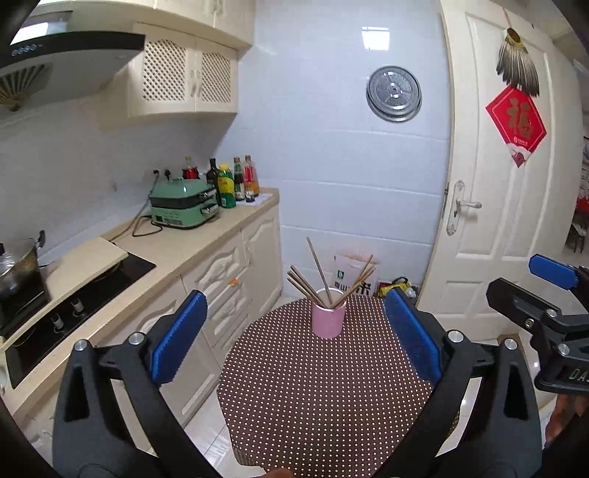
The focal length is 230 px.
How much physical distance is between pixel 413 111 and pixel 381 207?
1.807 feet

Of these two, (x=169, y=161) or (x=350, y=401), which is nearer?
(x=350, y=401)

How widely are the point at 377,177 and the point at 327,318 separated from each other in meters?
0.867

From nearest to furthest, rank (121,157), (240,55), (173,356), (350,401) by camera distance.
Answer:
(173,356) < (350,401) < (121,157) < (240,55)

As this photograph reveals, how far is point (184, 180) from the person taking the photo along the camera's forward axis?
995mm

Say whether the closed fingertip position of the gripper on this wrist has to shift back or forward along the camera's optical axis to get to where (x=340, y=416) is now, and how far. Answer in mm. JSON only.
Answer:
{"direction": "forward", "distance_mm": 194}

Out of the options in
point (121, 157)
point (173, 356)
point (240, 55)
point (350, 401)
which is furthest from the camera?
point (240, 55)

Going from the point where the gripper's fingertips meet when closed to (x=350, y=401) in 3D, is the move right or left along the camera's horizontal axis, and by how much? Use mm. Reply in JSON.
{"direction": "right", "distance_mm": 113}

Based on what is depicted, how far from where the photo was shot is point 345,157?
1147mm

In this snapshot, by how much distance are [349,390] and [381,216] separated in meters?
0.981

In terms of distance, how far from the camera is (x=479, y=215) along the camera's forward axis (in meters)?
0.792

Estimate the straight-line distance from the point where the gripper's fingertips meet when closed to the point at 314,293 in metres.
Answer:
0.378

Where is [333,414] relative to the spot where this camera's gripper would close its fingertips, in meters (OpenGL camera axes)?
(0.074, -0.337, -0.200)

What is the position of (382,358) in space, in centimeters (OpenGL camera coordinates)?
(20.8, -31.5, -45.0)

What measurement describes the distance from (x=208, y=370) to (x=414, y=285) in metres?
1.278

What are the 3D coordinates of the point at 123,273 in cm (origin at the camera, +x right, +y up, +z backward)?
(-60.6, -16.1, -61.7)

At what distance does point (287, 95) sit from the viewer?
3.636ft

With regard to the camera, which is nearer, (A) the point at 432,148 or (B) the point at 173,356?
(B) the point at 173,356

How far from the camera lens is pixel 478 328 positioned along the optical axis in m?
1.008

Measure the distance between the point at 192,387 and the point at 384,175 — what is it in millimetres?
1402

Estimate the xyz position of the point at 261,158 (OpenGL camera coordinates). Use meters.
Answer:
(-0.204, 0.413, -1.318)

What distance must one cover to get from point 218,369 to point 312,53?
5.678 feet

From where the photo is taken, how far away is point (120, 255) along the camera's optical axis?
58.2cm

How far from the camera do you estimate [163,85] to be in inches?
28.15

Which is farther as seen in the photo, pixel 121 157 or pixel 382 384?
pixel 121 157

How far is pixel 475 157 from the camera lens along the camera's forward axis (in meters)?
0.707

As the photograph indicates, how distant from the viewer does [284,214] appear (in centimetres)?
141.6
